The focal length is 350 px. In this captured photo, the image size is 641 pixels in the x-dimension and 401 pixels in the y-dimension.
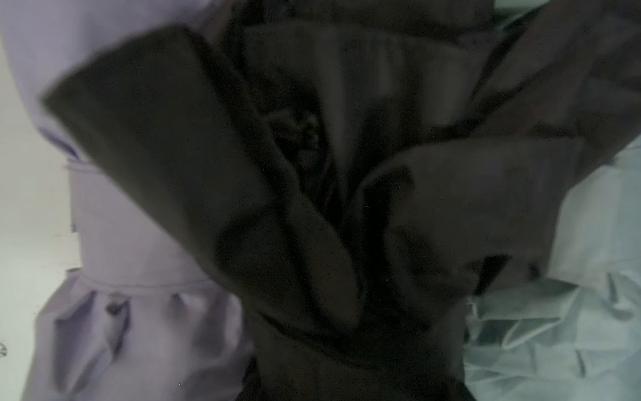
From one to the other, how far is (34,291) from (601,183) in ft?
0.67

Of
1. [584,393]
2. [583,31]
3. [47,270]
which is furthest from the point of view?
[47,270]

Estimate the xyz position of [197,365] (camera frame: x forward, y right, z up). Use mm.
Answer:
(92, -30, -39)

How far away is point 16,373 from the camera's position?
0.542 ft

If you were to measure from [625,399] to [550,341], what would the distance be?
0.094 ft

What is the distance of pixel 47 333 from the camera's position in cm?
9.5

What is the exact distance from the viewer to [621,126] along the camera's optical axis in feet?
0.24

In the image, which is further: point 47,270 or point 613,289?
point 47,270

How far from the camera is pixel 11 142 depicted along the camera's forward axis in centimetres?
14.2

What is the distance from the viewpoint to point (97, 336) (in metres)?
0.10

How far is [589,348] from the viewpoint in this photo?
89 mm

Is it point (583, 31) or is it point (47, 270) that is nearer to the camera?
point (583, 31)

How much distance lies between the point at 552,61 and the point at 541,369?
0.08 metres

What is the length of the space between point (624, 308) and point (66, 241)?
0.19 m

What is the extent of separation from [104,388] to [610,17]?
0.487 feet

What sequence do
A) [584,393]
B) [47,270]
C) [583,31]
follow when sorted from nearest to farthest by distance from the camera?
[583,31] < [584,393] < [47,270]

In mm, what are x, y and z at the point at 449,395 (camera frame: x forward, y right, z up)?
(80, 31, -44)

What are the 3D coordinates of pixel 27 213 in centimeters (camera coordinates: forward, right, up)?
(14.8, -11.1, -0.5)

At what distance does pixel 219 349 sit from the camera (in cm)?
9.4

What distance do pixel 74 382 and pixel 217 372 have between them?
3.4cm

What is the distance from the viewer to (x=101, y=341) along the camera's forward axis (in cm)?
9.4

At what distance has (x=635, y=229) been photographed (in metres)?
0.08
